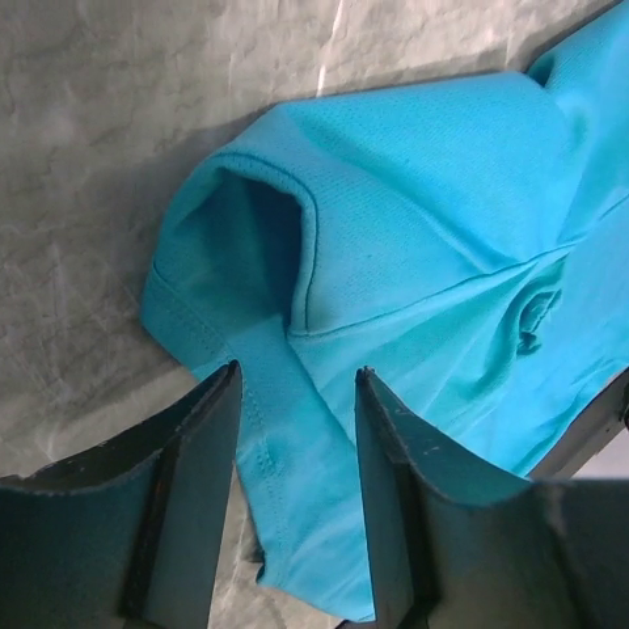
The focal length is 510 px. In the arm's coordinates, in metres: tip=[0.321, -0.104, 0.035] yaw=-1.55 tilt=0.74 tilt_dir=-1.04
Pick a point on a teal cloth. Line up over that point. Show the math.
Teal cloth: pixel (490, 239)
Where the gripper would land: (254, 342)
Error right in the picture: about 0.093 m
Error up in the picture: about 0.018 m
Picture right, in the arm's axes = (cos(yaw), sin(yaw)) = (cos(-1.55), sin(-1.55)) = (0.021, -1.000)
Picture up, in the arm's axes = (-sin(yaw), cos(yaw)) = (1.000, 0.021)
Move = error right * picture right + error up * picture up = 0.093 * (0.021, -1.000) + 0.018 * (1.000, 0.021) = (0.020, -0.093) m
Goal = tip + move = (0.321, -0.104) + (0.020, -0.093) = (0.341, -0.197) m
Length of the move = sqrt(0.020^2 + (-0.093)^2) = 0.095 m
Lined up before the move (within 0.02 m)? 0.095 >= 0.02, so no
